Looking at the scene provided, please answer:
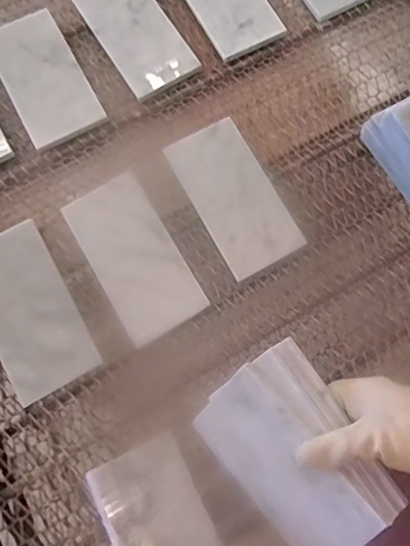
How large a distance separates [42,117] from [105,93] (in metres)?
0.066

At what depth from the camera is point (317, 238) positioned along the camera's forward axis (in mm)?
514

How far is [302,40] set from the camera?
1.836 ft

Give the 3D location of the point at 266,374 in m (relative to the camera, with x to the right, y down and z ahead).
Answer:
(0.049, 0.078, 0.431)

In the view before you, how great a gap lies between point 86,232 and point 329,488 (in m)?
0.297

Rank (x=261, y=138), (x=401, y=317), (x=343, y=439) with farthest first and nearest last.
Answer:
(x=261, y=138) → (x=401, y=317) → (x=343, y=439)

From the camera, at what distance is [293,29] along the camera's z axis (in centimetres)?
56.4

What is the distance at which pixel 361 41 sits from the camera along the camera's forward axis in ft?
1.825

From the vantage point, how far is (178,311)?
49.9cm

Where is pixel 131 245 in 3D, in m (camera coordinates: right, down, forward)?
(-0.066, -0.026, 0.503)

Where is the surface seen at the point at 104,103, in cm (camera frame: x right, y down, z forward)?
(-10.1, -17.1, 54.8)

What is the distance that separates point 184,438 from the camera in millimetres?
484

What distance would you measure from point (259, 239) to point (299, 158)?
0.313ft

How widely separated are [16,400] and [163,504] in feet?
0.507

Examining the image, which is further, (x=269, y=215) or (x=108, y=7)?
(x=108, y=7)

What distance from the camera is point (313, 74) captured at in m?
0.558

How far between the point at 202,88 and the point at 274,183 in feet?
0.416

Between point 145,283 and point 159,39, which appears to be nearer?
point 145,283

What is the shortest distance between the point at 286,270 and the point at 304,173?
100 mm

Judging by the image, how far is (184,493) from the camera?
0.457 meters

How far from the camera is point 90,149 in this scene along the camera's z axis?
542mm

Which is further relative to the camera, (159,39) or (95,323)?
(159,39)

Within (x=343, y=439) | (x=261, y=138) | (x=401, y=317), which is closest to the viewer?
(x=343, y=439)
